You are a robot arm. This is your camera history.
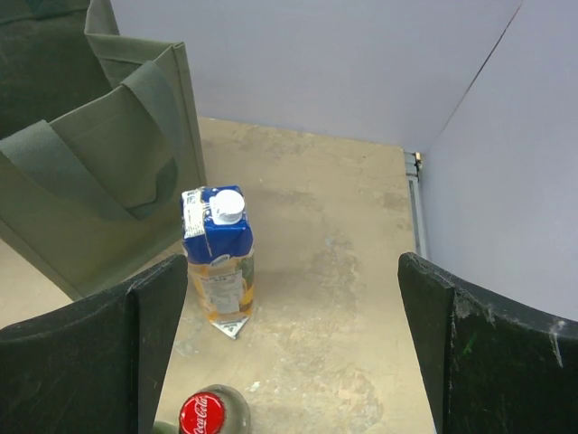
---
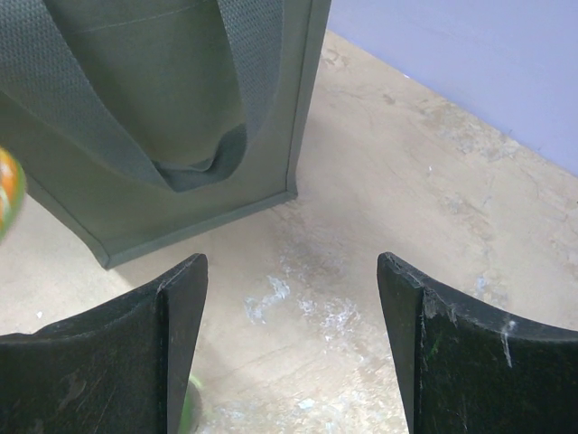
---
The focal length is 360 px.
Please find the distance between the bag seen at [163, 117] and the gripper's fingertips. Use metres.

0.164

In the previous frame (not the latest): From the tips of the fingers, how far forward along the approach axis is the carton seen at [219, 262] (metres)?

0.117

